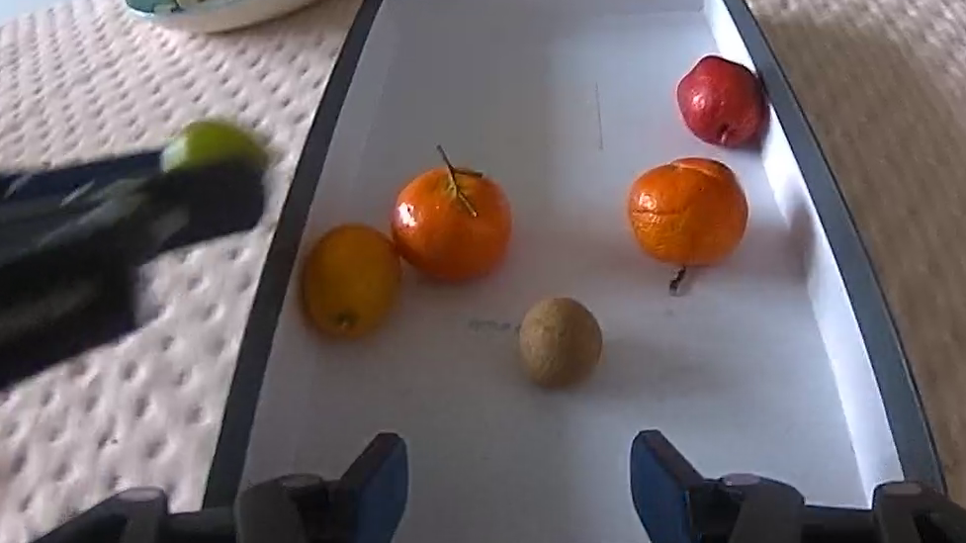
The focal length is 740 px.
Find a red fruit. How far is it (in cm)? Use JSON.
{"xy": [723, 107], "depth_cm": 26.6}
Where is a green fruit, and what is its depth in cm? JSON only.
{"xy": [207, 142], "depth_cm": 16.9}
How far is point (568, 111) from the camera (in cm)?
31.2
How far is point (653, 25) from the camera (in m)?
0.355
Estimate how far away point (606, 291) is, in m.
0.242
